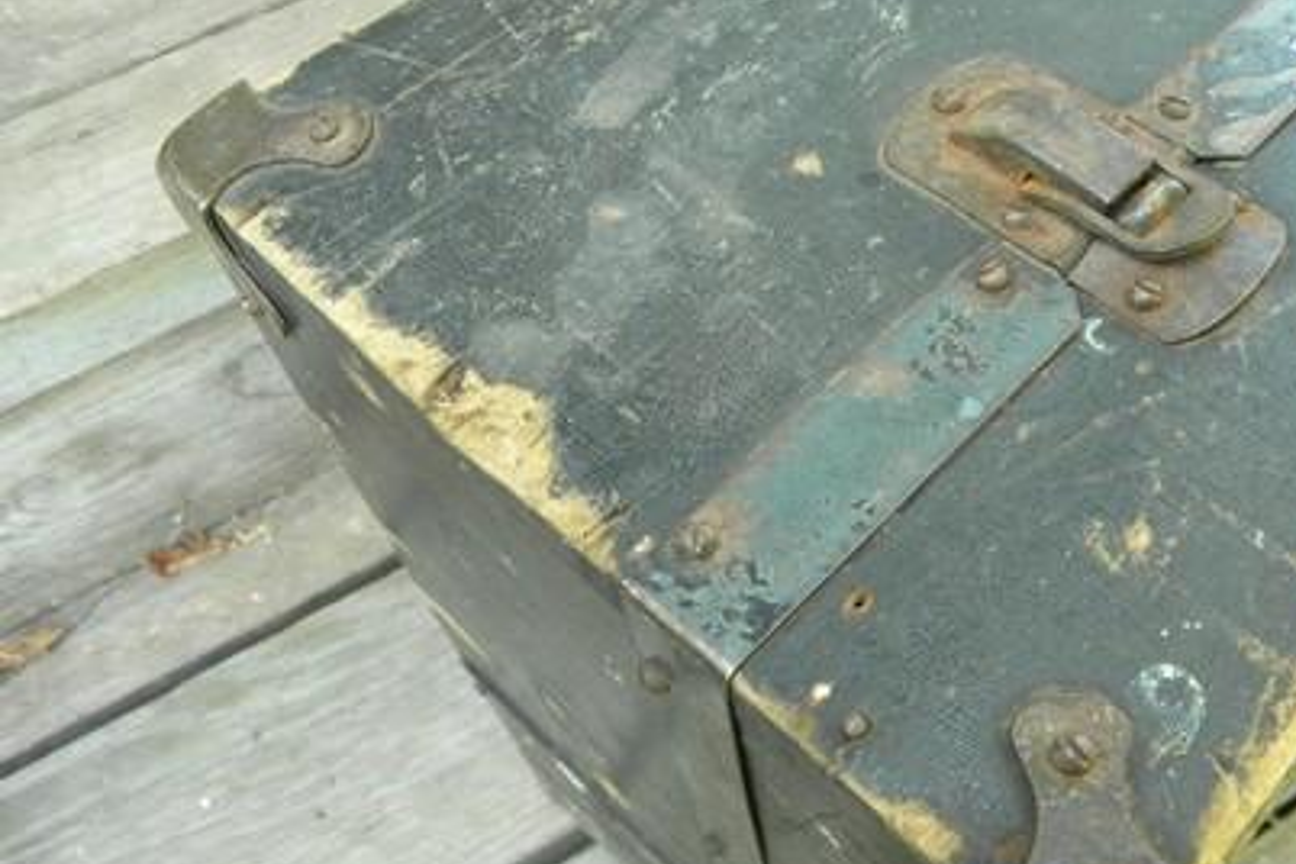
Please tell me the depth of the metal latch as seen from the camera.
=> ~16.6 inches
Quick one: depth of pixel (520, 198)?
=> ~17.3 inches
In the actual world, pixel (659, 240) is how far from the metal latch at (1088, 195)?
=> ~3.3 inches
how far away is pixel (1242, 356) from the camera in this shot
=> ~16.4 inches
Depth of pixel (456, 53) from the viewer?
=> ~18.2 inches
